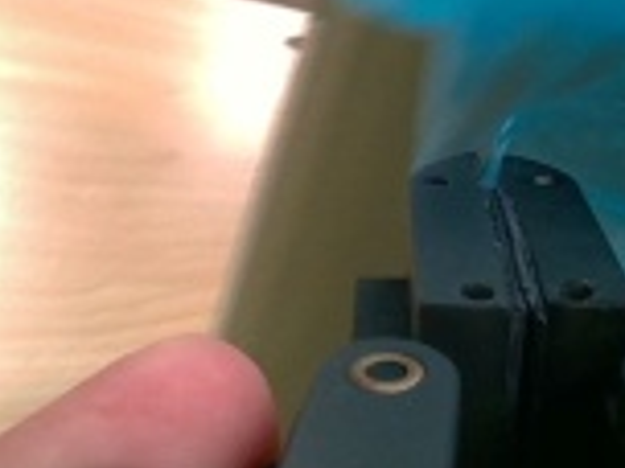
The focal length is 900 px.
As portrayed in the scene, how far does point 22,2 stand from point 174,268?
9.00 inches

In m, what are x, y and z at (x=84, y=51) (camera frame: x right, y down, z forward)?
(-0.110, -0.090, 0.444)

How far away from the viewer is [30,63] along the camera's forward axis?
0.407 metres

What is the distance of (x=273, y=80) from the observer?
0.518m

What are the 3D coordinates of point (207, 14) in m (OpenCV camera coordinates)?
(-0.066, -0.141, 0.575)

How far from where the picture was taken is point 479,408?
0.269ft

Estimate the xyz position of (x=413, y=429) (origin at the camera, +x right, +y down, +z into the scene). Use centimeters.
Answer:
(0.8, 1.4, 6.6)

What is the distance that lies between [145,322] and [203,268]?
0.139 feet

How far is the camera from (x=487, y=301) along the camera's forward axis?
8.0 centimetres

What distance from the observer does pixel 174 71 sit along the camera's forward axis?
18.37 inches

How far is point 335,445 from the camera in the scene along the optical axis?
6.5 centimetres

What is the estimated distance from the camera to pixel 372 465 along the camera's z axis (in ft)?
0.204

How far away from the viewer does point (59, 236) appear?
303mm

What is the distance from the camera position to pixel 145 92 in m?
0.430
